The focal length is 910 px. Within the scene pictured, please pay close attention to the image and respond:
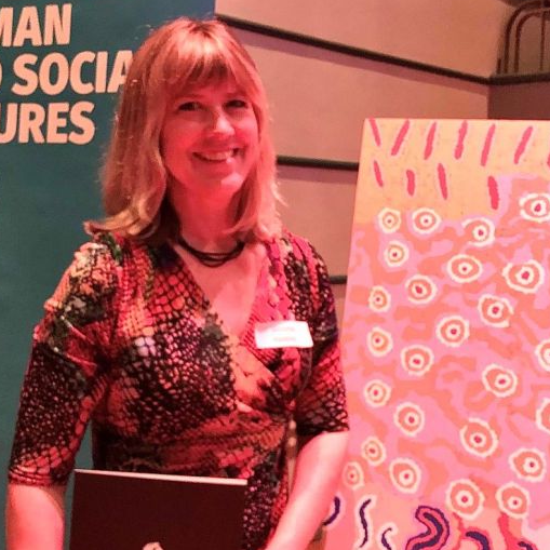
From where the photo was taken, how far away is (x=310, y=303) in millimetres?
1564

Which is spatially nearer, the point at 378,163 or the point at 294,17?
the point at 378,163

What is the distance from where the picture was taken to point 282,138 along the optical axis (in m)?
2.43

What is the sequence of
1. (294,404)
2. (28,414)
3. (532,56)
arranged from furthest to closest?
1. (532,56)
2. (294,404)
3. (28,414)

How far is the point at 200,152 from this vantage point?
1422mm

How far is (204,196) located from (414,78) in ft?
5.16

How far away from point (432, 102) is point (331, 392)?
1575 mm

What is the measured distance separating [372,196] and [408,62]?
117 cm

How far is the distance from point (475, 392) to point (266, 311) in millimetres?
431

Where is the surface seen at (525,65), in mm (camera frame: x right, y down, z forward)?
(905, -757, 3301)

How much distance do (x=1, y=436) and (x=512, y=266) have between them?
5.01ft

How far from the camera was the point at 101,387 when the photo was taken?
1.37 meters

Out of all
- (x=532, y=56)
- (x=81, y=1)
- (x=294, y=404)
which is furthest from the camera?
(x=532, y=56)

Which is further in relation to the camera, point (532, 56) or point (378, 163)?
point (532, 56)

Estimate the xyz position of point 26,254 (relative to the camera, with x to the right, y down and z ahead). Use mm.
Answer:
(-671, -55, 2450)

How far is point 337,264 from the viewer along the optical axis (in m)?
2.69

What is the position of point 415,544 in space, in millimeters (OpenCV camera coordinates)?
(254, 487, 1664)

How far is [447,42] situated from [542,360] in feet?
5.37

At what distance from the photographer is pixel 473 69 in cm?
309

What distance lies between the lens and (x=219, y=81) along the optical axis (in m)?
1.40

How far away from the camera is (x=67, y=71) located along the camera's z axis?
2366mm

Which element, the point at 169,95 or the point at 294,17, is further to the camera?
the point at 294,17

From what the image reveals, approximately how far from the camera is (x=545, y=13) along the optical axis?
337 cm
